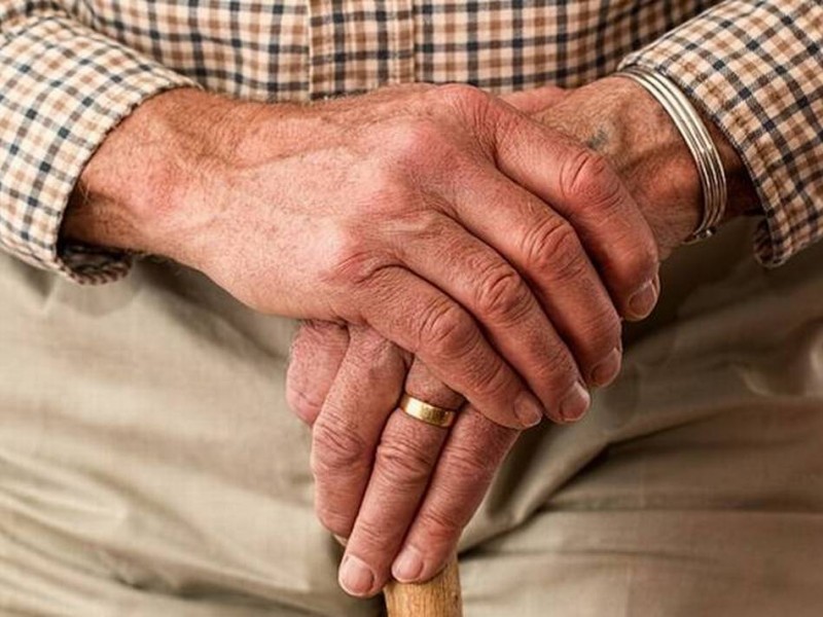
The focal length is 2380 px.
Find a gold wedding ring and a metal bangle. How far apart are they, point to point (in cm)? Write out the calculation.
Gold wedding ring: pixel (427, 411), depth ≈ 86.4 cm
Metal bangle: pixel (693, 144), depth ≈ 90.0 cm
Gap across the image ≈ 14.2 cm
Depth gap = 90.0 - 86.4 = 3.6 cm
Straight-line distance = √(gap across the image² + depth gap²) = √(14.2² + 3.6²) = 14.6 cm
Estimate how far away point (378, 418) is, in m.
0.871
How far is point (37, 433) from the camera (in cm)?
99.1
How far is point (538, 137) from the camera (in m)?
0.859
